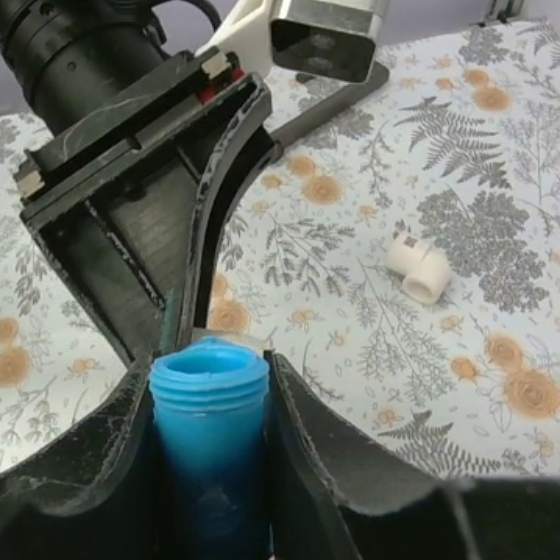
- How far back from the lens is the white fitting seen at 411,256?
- 0.541 meters
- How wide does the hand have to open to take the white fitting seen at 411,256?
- 0.060 meters
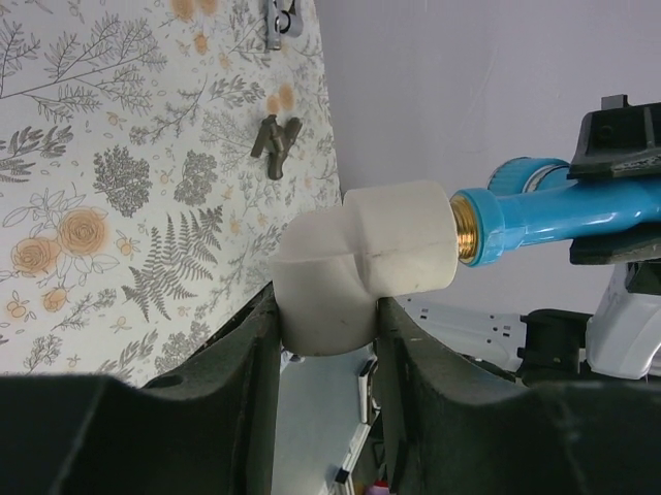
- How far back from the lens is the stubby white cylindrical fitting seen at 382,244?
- 0.122 meters
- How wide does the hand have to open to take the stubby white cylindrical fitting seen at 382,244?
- 0.057 meters
